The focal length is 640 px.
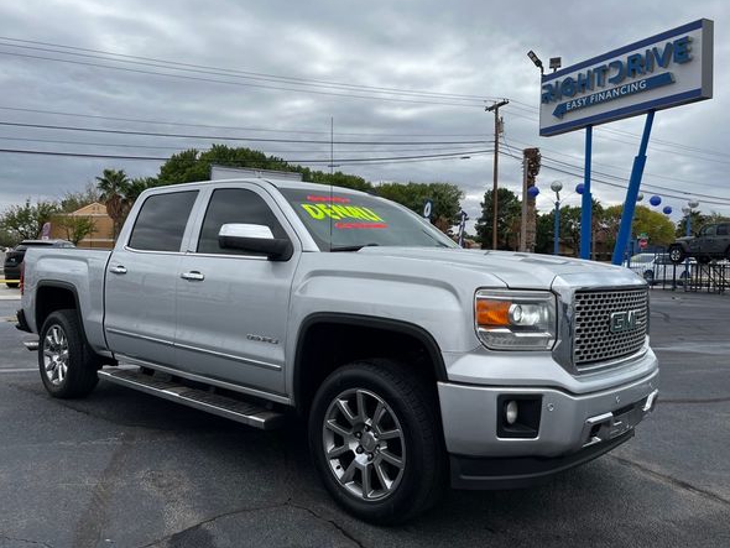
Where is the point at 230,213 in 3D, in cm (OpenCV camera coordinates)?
(-99, -45, 466)

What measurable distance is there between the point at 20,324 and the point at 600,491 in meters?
5.89

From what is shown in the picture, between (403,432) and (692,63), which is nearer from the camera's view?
(403,432)

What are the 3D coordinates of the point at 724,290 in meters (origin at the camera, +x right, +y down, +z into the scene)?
(17.73, 0.79, 31.73)

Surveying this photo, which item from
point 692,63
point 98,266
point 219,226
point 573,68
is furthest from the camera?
point 573,68

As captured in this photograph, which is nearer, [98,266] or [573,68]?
[98,266]

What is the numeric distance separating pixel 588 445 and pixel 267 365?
75.6 inches

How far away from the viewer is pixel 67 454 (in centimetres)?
454

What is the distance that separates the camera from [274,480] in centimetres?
414

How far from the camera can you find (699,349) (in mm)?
10942

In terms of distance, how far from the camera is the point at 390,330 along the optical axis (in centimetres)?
338

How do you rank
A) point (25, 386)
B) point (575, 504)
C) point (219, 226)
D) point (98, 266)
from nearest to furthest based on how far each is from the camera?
point (575, 504), point (219, 226), point (98, 266), point (25, 386)

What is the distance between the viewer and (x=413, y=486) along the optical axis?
323 centimetres

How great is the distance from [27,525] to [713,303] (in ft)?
80.5

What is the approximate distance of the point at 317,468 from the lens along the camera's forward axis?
3.76 meters

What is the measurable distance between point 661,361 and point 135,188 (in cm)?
5385

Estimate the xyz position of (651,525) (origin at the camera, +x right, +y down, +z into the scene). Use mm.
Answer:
(1618, 1420, 3631)

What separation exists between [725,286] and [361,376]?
31992mm

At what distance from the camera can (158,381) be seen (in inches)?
200

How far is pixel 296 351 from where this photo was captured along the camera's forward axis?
12.5ft

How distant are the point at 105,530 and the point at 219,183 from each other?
2514mm

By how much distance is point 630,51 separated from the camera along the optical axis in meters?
16.7
